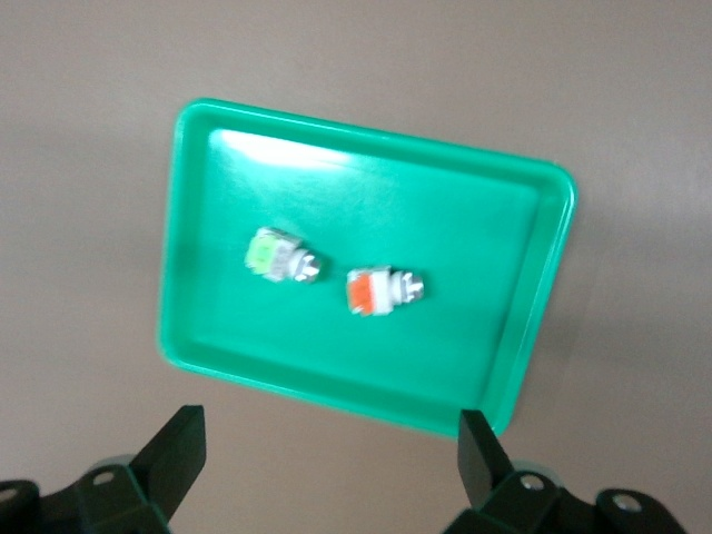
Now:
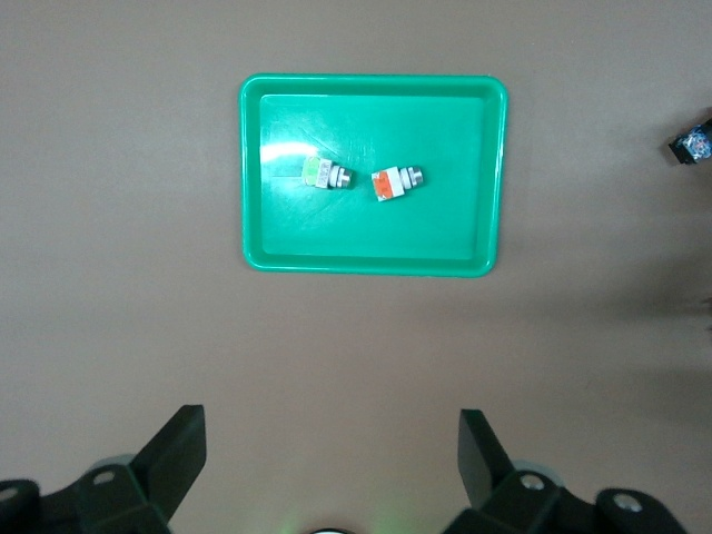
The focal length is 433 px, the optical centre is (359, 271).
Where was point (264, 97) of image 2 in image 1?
[216, 131]
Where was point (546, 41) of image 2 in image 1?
[656, 121]
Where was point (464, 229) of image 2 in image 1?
[472, 367]
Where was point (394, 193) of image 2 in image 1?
[376, 308]
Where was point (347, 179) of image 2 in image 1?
[314, 272]
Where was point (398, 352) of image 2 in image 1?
[351, 501]
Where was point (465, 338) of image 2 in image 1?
[445, 505]
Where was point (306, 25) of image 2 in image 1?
[291, 33]
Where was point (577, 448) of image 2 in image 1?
out of view
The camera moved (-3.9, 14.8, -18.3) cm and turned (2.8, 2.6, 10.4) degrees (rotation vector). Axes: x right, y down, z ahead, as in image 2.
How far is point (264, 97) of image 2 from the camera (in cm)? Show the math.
In image 1: (216, 131)
Lens distortion: small
With the camera's turn undone = (216, 131) rotated by (-2.8, -2.6, -10.4) degrees = (175, 182)
Disparity in x = 175 − 264 = -89 px
Pixels from centre = 175 − 359 = -184 px
Depth = (focal length × move right − pixels from centre × move ahead) ÷ disparity = (433 × (-3.9) − (-184) × (-18.3)) ÷ (-89) = (-1688.7 − 3367.2) ÷ (-89) = -5055.9 ÷ (-89) = 56.8 cm
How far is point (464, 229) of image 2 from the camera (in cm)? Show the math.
In image 1: (472, 367)
Lens distortion: small
With the camera's turn undone = (472, 367) rotated by (-2.8, -2.6, -10.4) degrees = (470, 368)
Disparity in y = 368 − 229 = 139 px
Pixels from centre = 368 − 271 = 97 px
Depth = (focal length × move down − pixels from centre × move ahead) ÷ disparity = (433 × 14.8 − 97 × (-18.3)) ÷ 139 = (6408.4 − (-1775.1)) ÷ 139 = 8183.5 ÷ 139 = 58.9 cm
